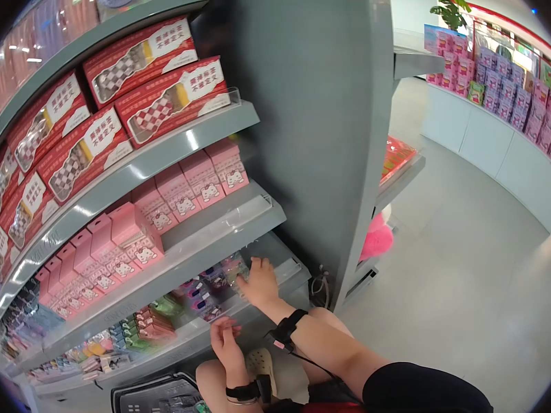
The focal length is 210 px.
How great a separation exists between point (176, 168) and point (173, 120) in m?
0.197

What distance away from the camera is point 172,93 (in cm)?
29.3

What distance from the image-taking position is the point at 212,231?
485 millimetres

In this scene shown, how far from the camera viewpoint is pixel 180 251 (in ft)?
1.469

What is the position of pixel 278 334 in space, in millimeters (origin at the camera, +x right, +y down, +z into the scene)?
(6, 274, 393)

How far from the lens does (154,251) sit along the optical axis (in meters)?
0.428

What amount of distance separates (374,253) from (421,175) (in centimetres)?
174.4

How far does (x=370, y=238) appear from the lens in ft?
1.592

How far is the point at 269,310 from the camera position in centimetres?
42.2

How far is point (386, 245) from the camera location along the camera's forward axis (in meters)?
0.504

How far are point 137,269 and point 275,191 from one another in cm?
46.3

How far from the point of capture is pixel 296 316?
0.398 metres

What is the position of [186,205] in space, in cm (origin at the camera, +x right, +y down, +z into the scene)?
(-22.8, -0.4, 51.2)

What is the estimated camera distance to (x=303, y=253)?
767 mm

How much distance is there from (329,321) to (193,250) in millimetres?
346

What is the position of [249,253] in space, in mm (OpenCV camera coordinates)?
(-98, 174, 773)
